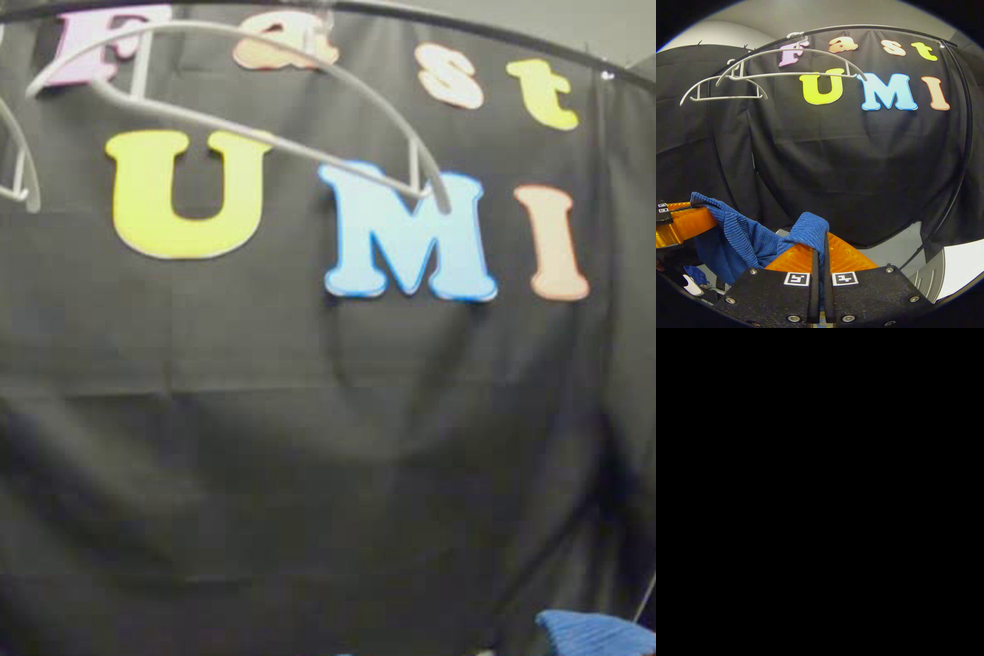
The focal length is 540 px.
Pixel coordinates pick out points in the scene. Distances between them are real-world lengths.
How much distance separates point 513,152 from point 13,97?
3.587 ft

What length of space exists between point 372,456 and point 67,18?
1.290 m

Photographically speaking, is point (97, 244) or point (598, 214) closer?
point (97, 244)

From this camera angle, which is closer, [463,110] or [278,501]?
[278,501]

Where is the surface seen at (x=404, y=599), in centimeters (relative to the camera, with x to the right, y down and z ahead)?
(16.8, 58.6, 90.4)

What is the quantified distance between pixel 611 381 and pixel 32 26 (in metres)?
1.628

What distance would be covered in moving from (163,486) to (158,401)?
168 mm

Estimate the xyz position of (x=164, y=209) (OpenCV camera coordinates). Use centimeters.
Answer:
(-29.8, -26.1, 95.2)

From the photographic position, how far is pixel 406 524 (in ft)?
2.981

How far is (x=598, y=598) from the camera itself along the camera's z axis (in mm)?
1064

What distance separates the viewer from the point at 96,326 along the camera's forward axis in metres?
0.880

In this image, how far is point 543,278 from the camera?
1.046 m

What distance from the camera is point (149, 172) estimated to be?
95.7 cm

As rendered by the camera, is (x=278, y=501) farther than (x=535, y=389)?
No

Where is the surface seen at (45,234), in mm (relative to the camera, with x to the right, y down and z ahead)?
(-512, -216, 884)

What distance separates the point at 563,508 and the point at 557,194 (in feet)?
2.538

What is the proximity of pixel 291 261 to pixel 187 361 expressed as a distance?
0.894 feet

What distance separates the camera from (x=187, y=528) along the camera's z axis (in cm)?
83.3

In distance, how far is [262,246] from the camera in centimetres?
93.9

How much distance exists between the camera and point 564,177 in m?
1.114

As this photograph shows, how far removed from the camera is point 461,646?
3.178 feet
